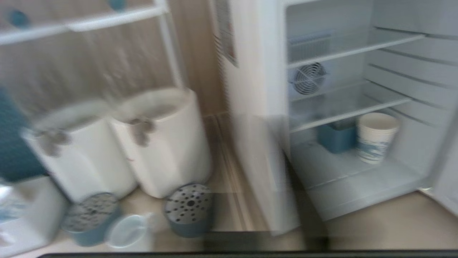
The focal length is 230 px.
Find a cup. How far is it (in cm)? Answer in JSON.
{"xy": [377, 124], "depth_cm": 50.7}
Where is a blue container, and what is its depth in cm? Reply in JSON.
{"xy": [337, 140], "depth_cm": 54.2}
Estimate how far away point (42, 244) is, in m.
0.53
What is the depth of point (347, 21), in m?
0.51
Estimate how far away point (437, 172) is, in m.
0.45
